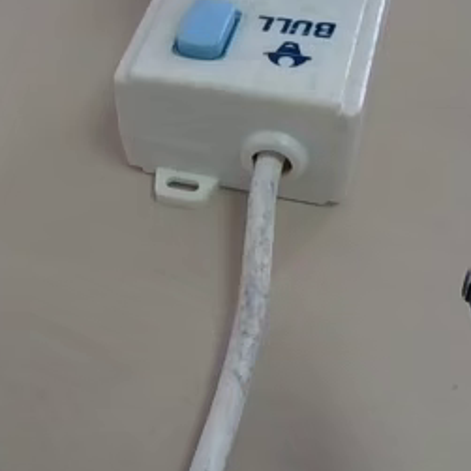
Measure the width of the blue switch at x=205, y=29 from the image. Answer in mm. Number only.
12
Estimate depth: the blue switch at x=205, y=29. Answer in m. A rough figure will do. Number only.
0.17
